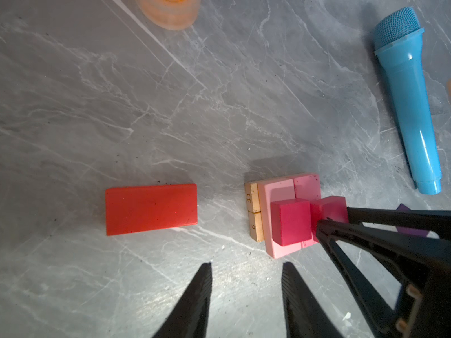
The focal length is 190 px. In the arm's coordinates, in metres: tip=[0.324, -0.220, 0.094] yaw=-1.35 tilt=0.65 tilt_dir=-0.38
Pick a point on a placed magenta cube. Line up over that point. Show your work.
Placed magenta cube: at (291, 211)
Where the gripper would land: (209, 232)
Gap right in the image ≈ 0.054 m
Gap up in the image ≈ 0.020 m
Image right, in the arm's axes = (cos(yaw), sin(yaw)) = (cos(-1.35), sin(-1.35)) = (0.219, -0.976)
Image up, in the arm's axes = (-sin(yaw), cos(yaw)) = (0.976, 0.219)
Move = gap right × image right + gap up × image up = 0.054 × (0.219, -0.976) + 0.020 × (0.976, 0.219) = (0.031, -0.048) m
Target = tip + move = (0.324, -0.220) + (0.031, -0.048) = (0.355, -0.268) m
Length of the move = √(0.031² + (-0.048)²) = 0.057 m
Lined up already (within 0.02 m)? 0.057 ≥ 0.02, so no
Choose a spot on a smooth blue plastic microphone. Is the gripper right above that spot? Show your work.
Smooth blue plastic microphone: at (398, 32)
Where the gripper would land: (209, 232)
Gap right in the image ≈ 0.215 m
Gap up in the image ≈ 0.207 m
Image right, in the arm's axes = (cos(yaw), sin(yaw)) = (cos(-1.35), sin(-1.35)) = (0.219, -0.976)
Image up, in the arm's axes = (-sin(yaw), cos(yaw)) = (0.976, 0.219)
Move = gap right × image right + gap up × image up = 0.215 × (0.219, -0.976) + 0.207 × (0.976, 0.219) = (0.249, -0.165) m
Target = tip + move = (0.324, -0.220) + (0.249, -0.165) = (0.573, -0.385) m
Length of the move = √(0.249² + (-0.165)²) = 0.299 m
Lined up (within 0.02 m)? 0.299 ≥ 0.02, so no
